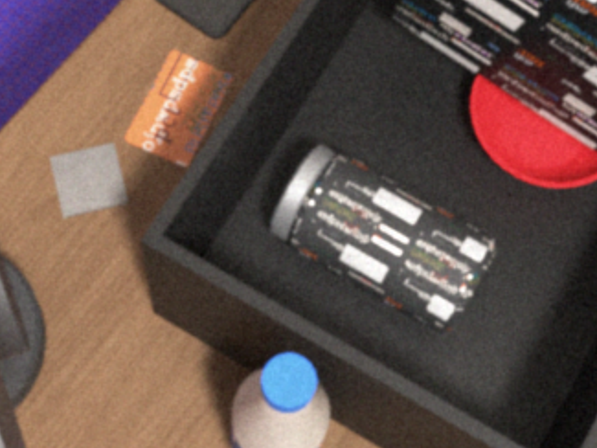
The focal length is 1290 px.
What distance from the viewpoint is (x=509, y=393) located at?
0.95 metres

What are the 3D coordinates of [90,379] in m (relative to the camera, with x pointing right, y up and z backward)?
(-0.150, -0.112, -0.934)

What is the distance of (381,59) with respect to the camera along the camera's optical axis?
102.8cm

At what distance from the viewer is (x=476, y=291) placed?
97.0 centimetres

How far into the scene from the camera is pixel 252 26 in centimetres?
103.5

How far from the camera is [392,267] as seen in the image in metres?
0.90

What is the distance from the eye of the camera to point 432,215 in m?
0.91

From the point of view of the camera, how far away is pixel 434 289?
893 mm

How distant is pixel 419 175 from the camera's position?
1.00 m

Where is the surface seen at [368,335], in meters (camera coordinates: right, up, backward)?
(0.051, -0.082, -0.954)

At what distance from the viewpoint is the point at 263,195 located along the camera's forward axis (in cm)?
98.5
